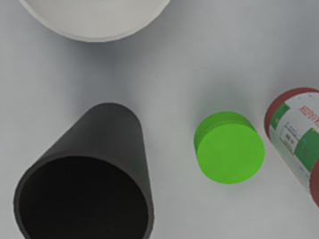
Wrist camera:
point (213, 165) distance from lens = 27.0 centimeters
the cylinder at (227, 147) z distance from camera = 26.5 centimeters
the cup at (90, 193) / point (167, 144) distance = 7.7 centimeters
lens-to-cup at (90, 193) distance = 25.2 centimeters
